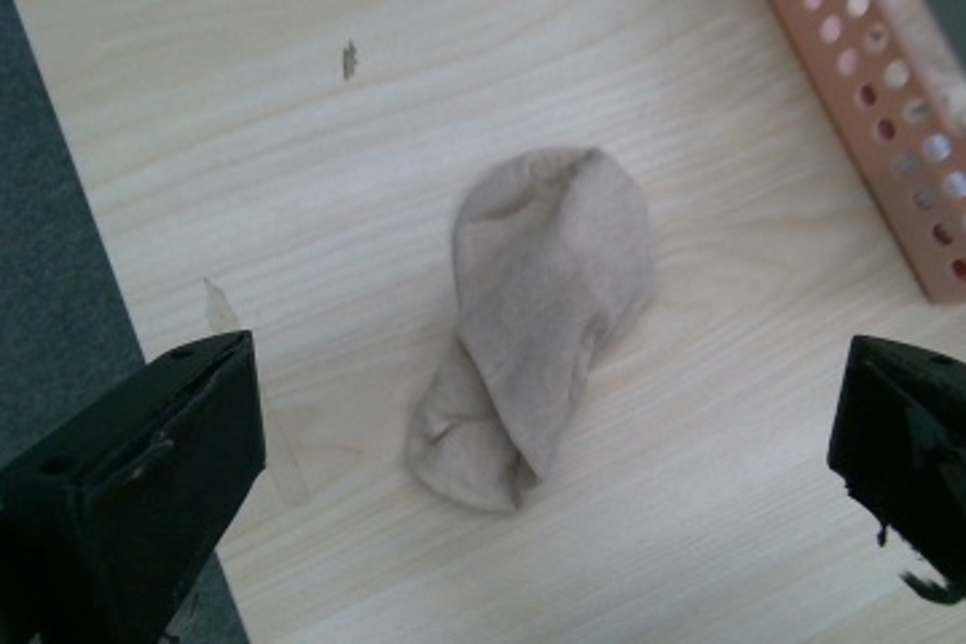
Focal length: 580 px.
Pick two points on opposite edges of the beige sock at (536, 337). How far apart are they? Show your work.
Actual size ≈ 14.0 cm
Endpoints: (498, 507), (578, 151)
Size in the image = √((578 - 498)² + (507 - 151)²) = 365 px
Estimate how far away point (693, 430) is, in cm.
22.3
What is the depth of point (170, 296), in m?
0.214
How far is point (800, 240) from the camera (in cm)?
23.7
